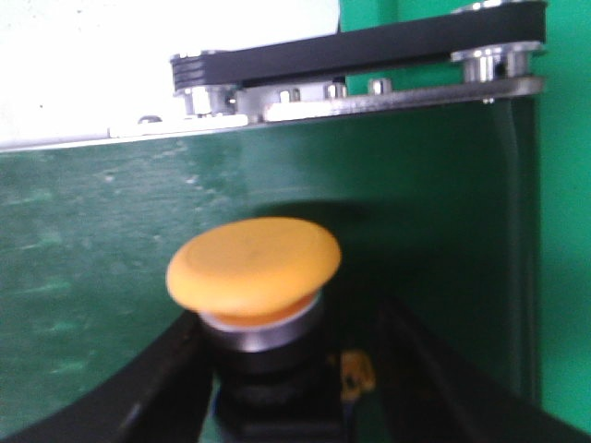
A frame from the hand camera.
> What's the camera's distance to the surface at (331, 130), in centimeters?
Somewhere near 13.5 centimeters.
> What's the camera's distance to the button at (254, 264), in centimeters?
Somewhere near 9.7 centimeters.
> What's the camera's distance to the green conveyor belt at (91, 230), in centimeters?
Somewhere near 14.3 centimeters.
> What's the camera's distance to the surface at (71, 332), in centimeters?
Somewhere near 14.8 centimeters.
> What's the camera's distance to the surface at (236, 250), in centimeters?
Somewhere near 10.5 centimeters.
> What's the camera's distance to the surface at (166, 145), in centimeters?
Somewhere near 13.8 centimeters.
